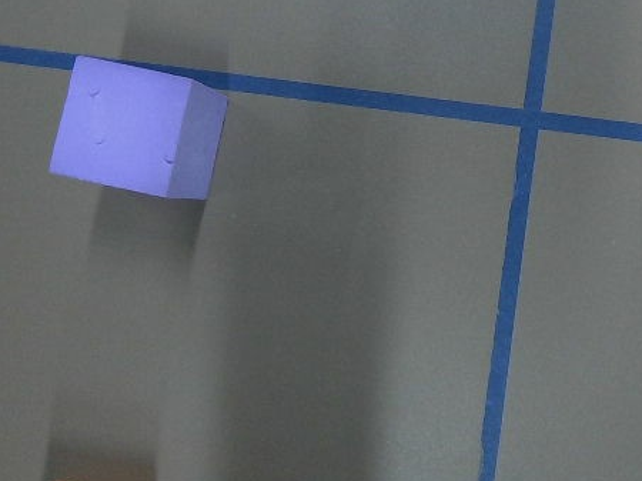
(1) How far off is the purple block from whoever took this picture? Report lengths in m. Answer in JSON.
Solution: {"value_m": 0.325}
(2) Any idea how wide the purple block is? Report lengths in m. Answer in JSON.
Solution: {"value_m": 0.080}
